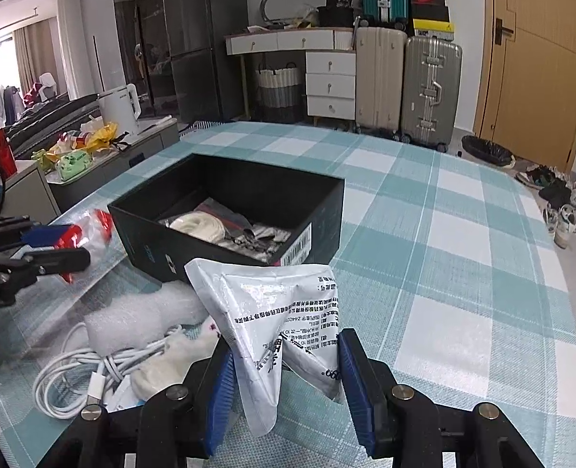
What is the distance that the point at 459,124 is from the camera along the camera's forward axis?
196.5 centimetres

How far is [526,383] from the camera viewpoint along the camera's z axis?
15.7 centimetres

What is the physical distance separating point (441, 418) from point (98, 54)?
412.6cm

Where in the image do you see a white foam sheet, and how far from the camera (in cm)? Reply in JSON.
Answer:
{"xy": [140, 312], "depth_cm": 17.4}

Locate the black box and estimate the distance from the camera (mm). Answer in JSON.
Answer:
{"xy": [227, 215], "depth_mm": 331}

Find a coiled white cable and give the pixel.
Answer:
[83,374]

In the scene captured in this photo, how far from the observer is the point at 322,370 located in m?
0.103

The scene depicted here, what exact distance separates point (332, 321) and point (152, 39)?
3349 mm

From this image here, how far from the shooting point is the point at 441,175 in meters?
0.441

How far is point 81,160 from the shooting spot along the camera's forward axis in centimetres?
83.6

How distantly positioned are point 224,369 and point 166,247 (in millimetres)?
154

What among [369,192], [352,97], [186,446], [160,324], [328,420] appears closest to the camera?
[186,446]

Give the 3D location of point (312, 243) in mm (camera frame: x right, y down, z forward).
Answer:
(18, 7, 219)

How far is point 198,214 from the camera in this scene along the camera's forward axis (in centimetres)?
31.2

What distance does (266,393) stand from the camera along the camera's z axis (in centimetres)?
9.9

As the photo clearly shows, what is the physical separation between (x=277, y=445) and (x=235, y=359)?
97 mm

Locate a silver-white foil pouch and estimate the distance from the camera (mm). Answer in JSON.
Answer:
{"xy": [275, 312], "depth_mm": 107}

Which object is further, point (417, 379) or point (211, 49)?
point (211, 49)

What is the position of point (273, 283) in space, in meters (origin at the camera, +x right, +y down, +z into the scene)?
(-0.006, 0.018, 0.110)

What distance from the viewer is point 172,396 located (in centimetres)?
6.8

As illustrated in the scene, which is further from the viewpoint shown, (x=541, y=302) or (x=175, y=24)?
(x=175, y=24)
